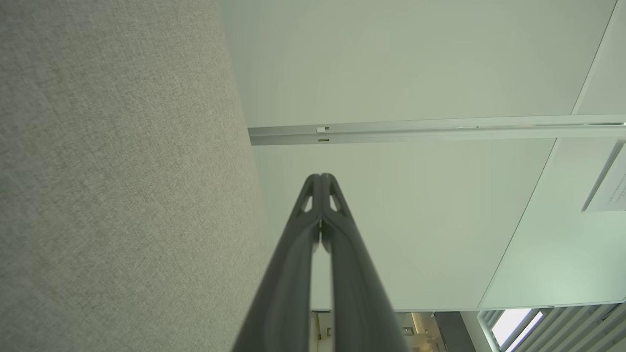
<question>Is the separation between the point at x=174, y=154 and the camera under 0.11 metres?</question>
<answer>no</answer>
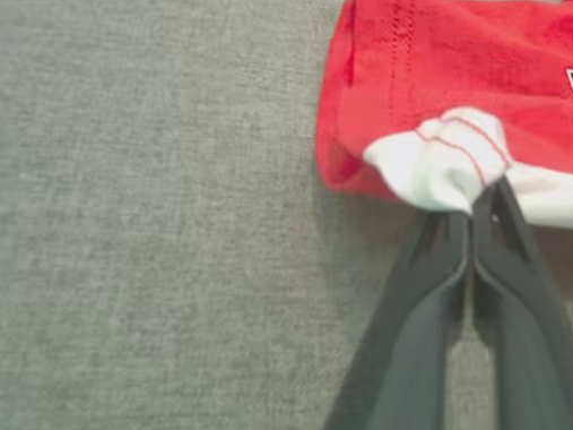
<question>Is the separation between the point at x=120, y=211 and the camera under 0.09 metres?</question>
<answer>no</answer>
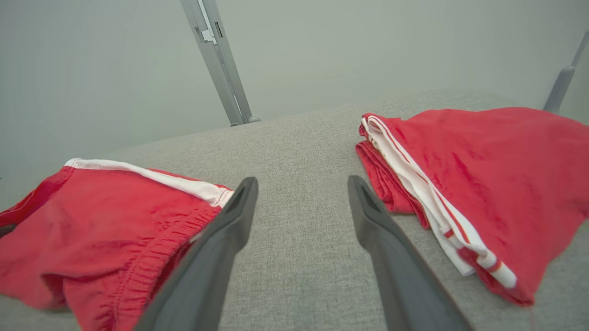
<question>Is the separation between the point at x=346, y=153 and the camera under 0.12 metres?</question>
<answer>no</answer>
